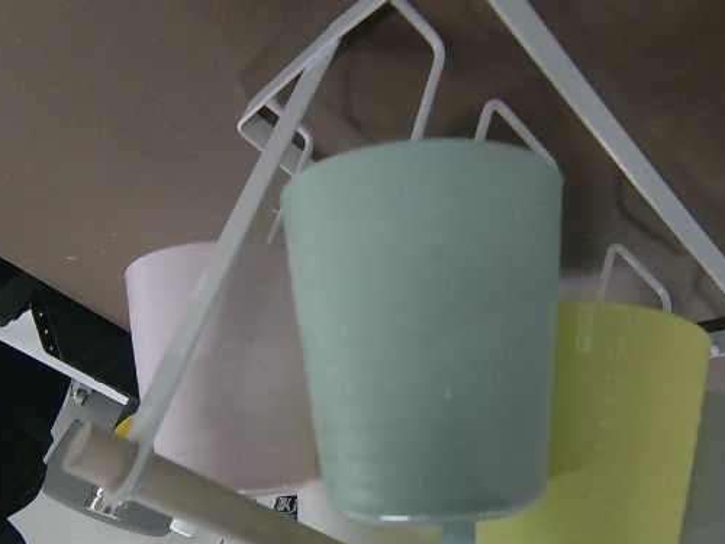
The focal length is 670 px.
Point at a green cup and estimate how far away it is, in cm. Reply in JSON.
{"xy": [425, 240], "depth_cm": 14.7}
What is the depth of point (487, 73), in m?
0.240
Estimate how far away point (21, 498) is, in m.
1.515
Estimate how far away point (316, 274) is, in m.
0.161
